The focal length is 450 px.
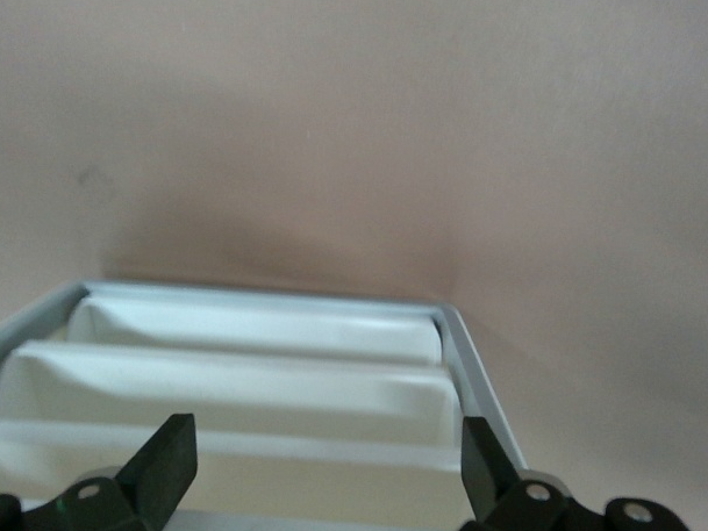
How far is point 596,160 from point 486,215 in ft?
0.254

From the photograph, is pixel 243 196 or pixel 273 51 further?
pixel 243 196

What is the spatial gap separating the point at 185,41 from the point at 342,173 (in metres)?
0.125

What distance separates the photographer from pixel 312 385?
26.5 cm

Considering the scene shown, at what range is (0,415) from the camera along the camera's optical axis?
238 mm

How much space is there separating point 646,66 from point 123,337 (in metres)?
0.388

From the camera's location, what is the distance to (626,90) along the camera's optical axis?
0.900 feet

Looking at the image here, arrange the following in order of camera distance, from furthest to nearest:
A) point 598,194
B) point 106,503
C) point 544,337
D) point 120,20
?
1. point 544,337
2. point 598,194
3. point 120,20
4. point 106,503

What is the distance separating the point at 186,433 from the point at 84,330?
0.706 feet

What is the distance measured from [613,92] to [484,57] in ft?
0.274

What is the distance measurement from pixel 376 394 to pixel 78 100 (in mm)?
266

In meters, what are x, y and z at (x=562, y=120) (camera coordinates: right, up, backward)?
(0.131, 0.092, -0.282)

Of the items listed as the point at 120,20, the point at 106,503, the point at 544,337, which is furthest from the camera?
the point at 544,337

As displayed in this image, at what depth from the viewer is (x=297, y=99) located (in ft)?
0.936

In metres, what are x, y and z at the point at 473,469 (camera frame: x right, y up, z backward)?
(0.037, -0.063, -0.136)

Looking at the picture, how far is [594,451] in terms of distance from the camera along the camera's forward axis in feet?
1.240

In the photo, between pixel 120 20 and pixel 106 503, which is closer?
pixel 106 503

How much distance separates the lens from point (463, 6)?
26.2cm

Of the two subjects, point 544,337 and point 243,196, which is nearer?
point 243,196

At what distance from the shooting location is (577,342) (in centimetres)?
34.0

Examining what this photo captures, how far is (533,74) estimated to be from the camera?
10.77 inches

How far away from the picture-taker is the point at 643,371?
34.7 centimetres

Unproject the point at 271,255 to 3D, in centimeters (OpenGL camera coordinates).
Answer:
(-5.9, 0.7, -32.6)
